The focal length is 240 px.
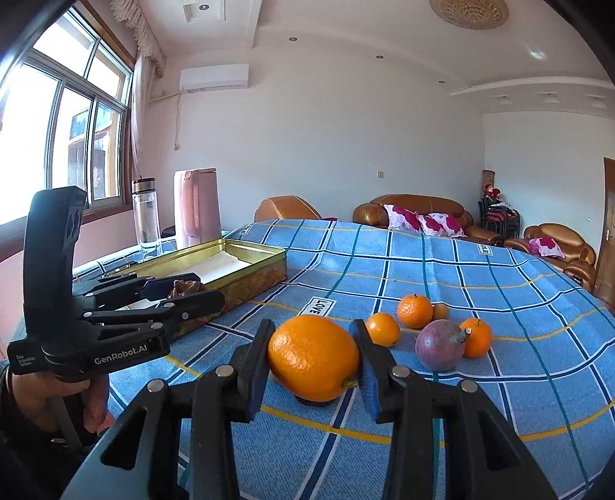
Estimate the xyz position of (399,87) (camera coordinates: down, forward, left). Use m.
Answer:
(-2.549, 2.513, -1.292)

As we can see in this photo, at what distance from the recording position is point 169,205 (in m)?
2.286

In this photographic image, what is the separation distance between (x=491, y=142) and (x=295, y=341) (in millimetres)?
5100

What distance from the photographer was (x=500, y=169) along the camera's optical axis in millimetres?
3017

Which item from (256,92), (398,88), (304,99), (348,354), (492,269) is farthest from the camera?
(398,88)

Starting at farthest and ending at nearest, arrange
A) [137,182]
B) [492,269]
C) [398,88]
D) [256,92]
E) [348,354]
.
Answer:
1. [398,88]
2. [256,92]
3. [137,182]
4. [492,269]
5. [348,354]

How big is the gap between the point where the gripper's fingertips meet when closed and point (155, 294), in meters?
0.141

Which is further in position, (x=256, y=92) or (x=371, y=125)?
(x=371, y=125)

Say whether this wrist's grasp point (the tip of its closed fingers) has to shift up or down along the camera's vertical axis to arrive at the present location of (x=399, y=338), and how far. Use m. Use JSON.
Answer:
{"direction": "down", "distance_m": 0.049}

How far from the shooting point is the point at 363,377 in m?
0.080

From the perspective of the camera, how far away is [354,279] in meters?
0.418

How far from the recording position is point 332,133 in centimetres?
254.3

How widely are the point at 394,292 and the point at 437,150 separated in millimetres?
3664

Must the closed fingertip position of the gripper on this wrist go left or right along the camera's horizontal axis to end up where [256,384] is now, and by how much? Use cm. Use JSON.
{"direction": "left", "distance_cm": 2.0}

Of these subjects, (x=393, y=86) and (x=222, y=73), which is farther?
(x=393, y=86)

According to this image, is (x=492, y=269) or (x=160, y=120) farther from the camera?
(x=160, y=120)

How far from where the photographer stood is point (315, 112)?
239.7cm

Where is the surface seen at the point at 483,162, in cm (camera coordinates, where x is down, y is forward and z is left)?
(-195.7, 328.5, -329.9)

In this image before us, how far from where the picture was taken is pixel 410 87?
8.337ft

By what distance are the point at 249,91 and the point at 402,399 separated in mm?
2966

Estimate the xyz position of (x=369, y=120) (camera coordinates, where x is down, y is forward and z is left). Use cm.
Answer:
(-187.1, 259.6, -76.6)

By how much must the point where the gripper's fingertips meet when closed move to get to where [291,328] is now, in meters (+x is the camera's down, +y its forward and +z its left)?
(-0.010, -0.035, 0.009)

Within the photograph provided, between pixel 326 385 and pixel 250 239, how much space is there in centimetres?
56.5

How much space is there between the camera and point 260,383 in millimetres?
77

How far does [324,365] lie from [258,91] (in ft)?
9.663

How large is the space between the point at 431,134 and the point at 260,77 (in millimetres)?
2579

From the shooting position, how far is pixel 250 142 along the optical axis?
2332 millimetres
